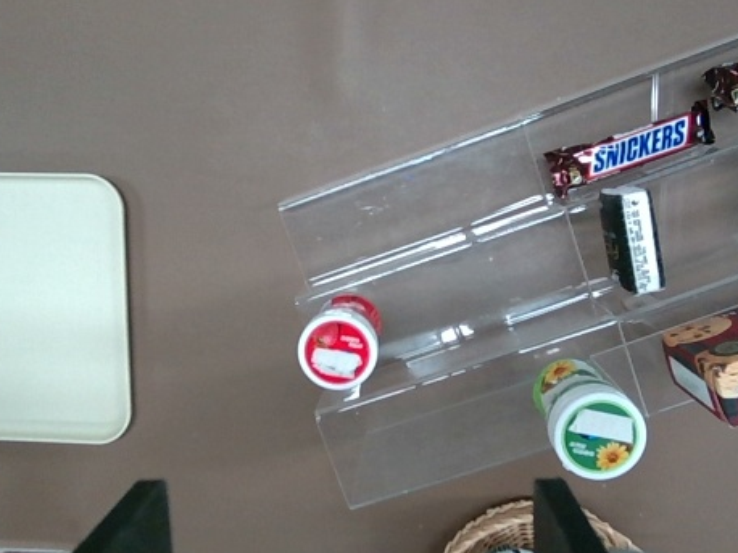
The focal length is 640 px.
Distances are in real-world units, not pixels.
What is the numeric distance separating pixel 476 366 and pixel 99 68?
1.368 ft

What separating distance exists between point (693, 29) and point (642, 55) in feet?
0.147

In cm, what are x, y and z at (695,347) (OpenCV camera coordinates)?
(20.0, 4.4, 38.6)

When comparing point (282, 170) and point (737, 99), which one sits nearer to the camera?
point (737, 99)

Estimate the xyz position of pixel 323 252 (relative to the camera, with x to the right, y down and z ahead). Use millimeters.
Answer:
(-40, -22, 569)

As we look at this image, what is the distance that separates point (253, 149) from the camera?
565mm

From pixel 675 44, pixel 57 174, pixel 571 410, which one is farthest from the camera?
pixel 57 174

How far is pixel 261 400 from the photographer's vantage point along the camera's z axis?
1.969ft

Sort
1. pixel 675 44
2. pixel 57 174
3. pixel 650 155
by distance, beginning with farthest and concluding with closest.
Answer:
pixel 57 174 → pixel 675 44 → pixel 650 155

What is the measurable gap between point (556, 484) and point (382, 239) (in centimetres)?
43.7

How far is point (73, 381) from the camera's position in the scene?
2.027 ft

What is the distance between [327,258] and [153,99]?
0.207 meters

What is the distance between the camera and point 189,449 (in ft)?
2.018

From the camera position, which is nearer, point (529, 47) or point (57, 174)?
point (529, 47)

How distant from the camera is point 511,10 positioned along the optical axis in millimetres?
523

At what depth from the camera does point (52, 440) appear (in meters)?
0.629

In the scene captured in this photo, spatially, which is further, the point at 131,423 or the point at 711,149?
the point at 131,423

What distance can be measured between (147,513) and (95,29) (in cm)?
54.3

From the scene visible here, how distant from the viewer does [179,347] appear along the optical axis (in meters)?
0.601

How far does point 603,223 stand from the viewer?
46.8 cm

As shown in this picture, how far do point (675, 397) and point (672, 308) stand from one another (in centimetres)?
7.4

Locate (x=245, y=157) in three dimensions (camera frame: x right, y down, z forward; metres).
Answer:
(-0.108, -0.105, 0.567)

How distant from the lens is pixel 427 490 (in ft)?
1.941
